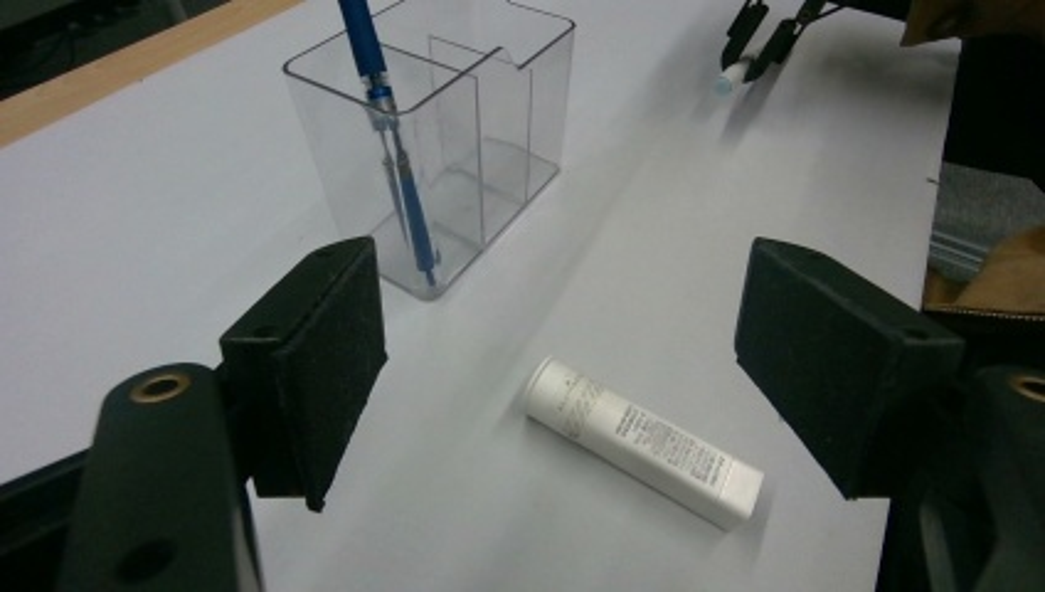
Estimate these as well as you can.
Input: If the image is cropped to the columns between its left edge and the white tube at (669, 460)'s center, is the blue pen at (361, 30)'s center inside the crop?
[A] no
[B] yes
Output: B
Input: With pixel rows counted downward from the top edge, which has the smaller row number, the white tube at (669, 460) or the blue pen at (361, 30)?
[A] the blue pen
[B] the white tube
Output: A
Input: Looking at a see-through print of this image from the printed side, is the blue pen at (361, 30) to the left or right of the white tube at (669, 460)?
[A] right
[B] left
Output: B
